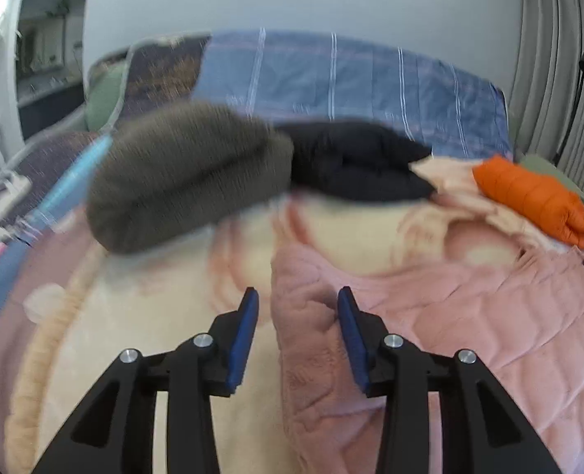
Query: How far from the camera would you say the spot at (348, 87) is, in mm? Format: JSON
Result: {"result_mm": 830}
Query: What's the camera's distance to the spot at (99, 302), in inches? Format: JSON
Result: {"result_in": 7.8}
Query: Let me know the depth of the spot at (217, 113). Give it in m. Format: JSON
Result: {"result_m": 0.233}
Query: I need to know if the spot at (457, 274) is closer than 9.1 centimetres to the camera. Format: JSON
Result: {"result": false}
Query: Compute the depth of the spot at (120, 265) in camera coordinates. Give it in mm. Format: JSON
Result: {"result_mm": 239}
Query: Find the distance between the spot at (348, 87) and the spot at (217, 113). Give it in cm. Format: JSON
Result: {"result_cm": 79.7}
